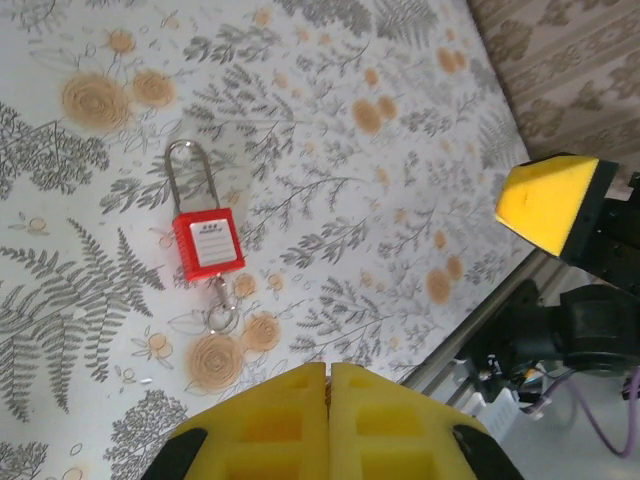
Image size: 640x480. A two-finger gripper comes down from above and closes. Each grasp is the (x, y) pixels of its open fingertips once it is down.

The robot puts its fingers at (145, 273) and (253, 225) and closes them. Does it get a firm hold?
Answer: Yes

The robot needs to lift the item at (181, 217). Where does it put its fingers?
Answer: [[161, 253], [243, 240]]

